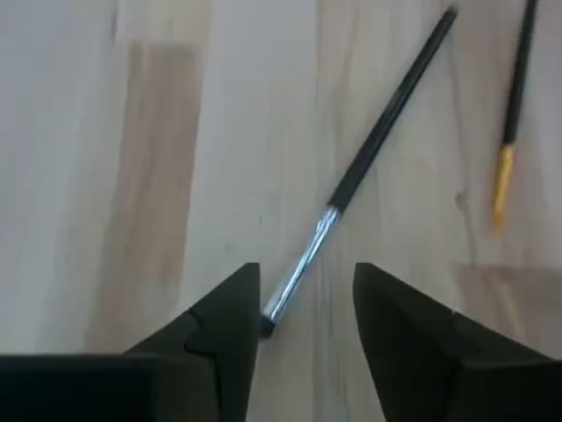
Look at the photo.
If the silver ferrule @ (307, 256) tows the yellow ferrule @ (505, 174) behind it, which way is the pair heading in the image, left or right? Left.
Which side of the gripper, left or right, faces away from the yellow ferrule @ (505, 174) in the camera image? Left.
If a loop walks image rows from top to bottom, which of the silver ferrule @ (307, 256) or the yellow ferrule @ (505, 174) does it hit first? The yellow ferrule.
